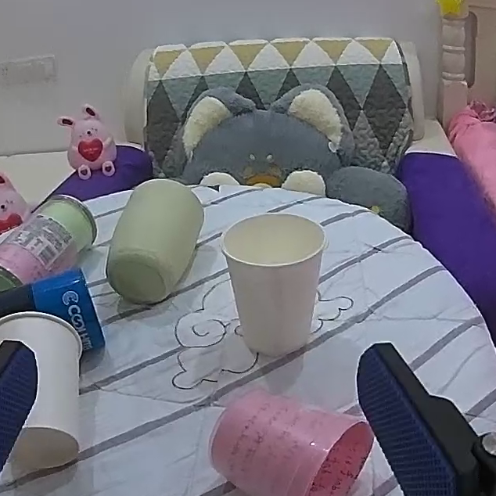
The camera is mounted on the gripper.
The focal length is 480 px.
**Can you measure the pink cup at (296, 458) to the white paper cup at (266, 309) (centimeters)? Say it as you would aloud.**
Twelve centimetres

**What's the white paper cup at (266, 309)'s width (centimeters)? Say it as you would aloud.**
Six centimetres

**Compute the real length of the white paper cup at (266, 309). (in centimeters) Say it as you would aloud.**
Ten centimetres

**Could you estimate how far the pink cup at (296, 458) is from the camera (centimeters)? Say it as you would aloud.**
Twenty centimetres

